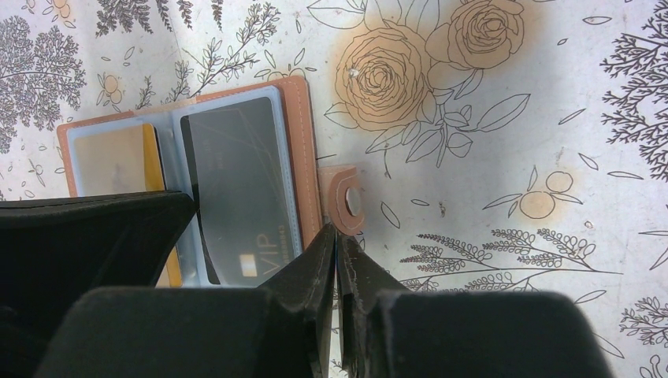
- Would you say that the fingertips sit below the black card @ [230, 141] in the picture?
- yes
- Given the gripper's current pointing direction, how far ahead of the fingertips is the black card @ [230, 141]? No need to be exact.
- 4 centimeters
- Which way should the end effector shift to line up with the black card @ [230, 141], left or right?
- left
